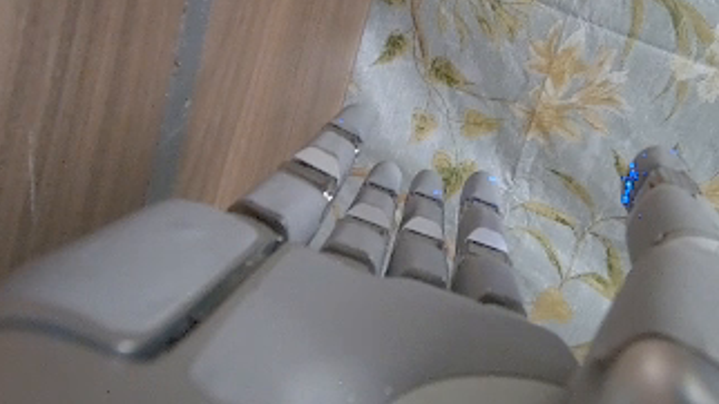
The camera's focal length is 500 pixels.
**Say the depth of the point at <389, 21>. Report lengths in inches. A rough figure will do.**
18 inches

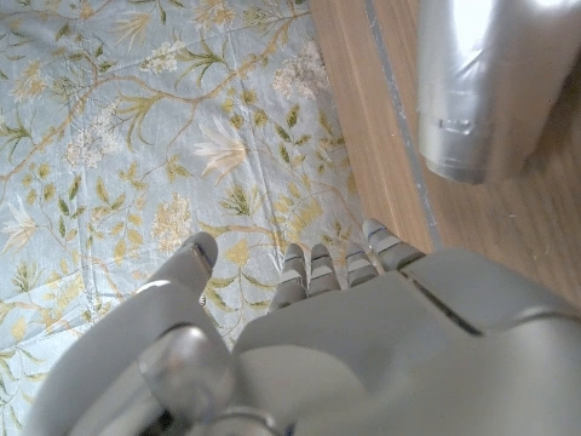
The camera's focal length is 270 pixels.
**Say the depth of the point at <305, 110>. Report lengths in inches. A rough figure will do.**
21 inches

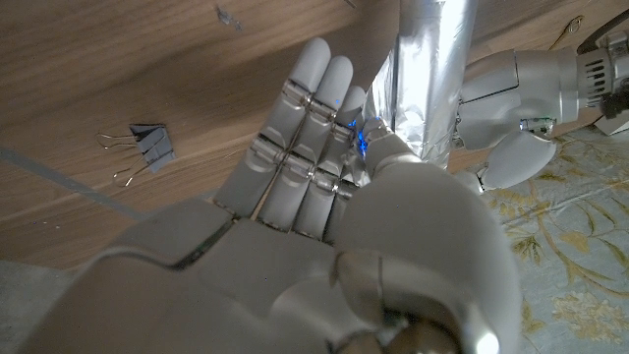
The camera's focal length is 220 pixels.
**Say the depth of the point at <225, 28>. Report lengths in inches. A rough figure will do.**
8 inches

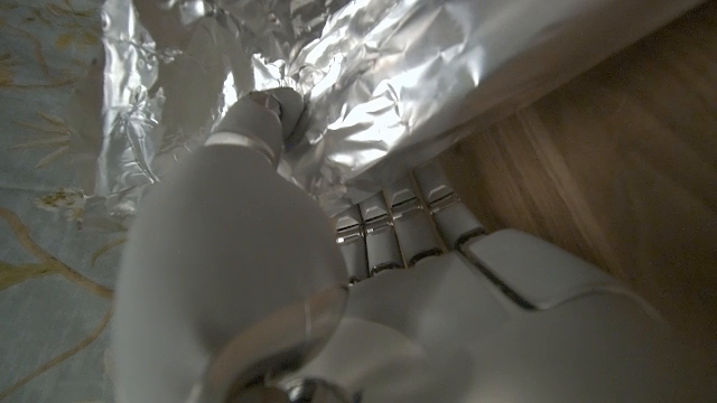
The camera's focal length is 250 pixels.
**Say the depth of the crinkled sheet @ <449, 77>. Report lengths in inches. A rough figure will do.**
3 inches

